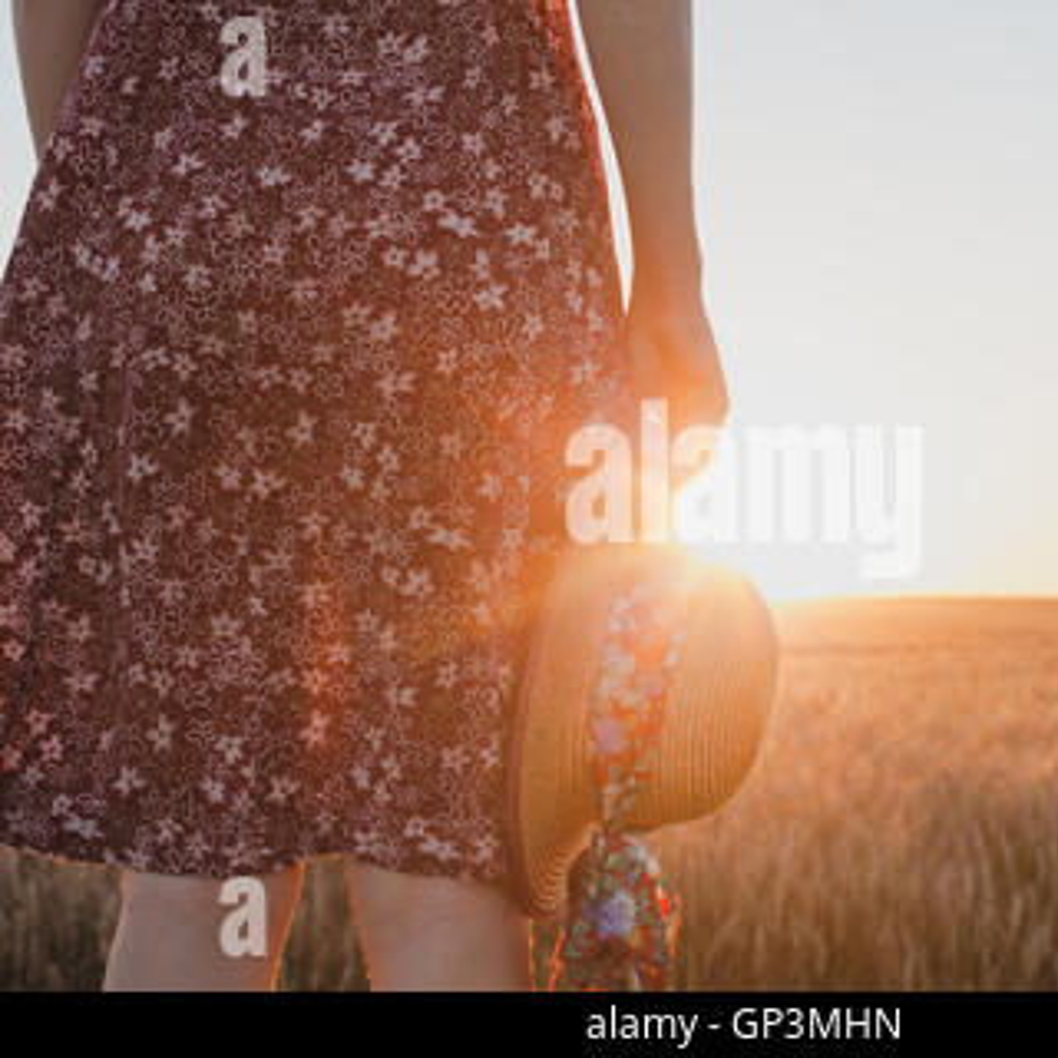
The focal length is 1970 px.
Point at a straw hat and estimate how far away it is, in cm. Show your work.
Location: (689, 722)
Endpoints: (517, 897), (719, 567)
Size in the image = √((719 - 517)² + (897 - 567)²) = 387 px
Real size ≈ 26.0 cm
Distance from the camera = focal length × real size / size in the image = 1970 × 26.0 / 387 = 132.4 cm
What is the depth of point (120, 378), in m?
1.318
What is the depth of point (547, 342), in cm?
130.8
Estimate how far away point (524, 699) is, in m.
1.264
